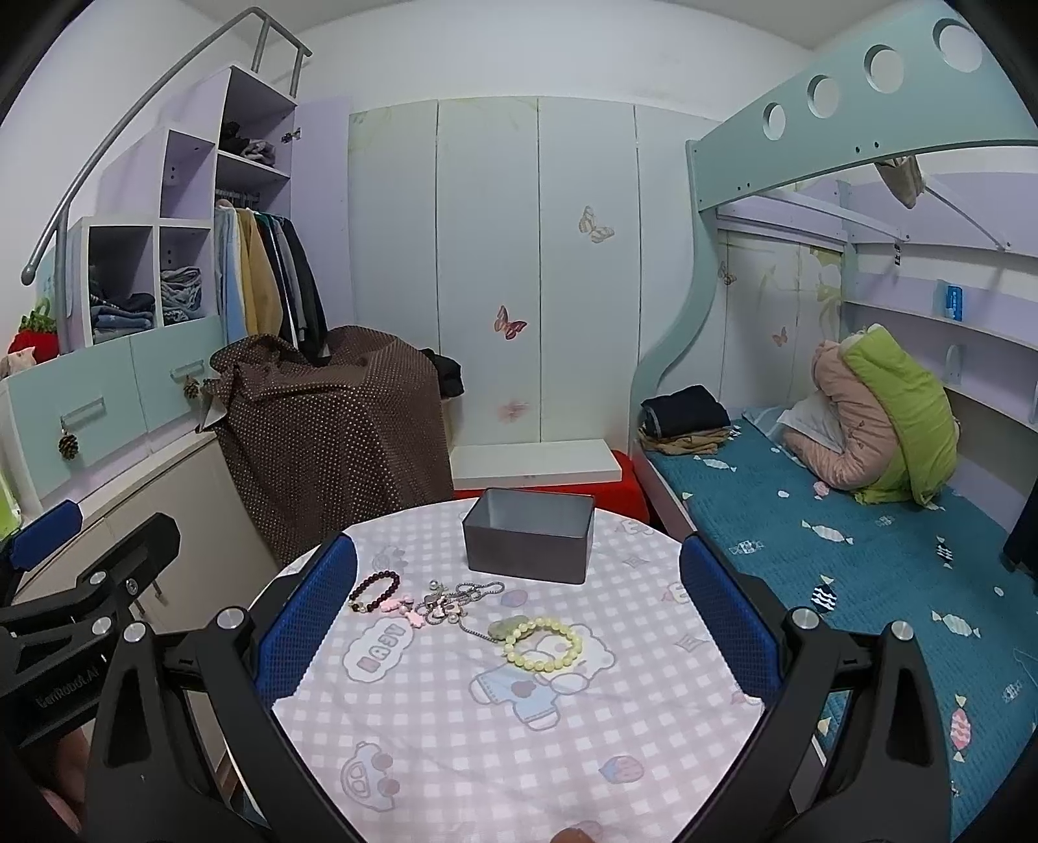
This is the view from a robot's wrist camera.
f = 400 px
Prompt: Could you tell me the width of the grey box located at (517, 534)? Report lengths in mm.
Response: about 144 mm

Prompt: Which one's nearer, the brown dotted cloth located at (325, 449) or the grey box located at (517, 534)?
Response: the grey box

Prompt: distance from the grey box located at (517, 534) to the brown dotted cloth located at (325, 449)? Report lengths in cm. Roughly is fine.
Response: about 61 cm

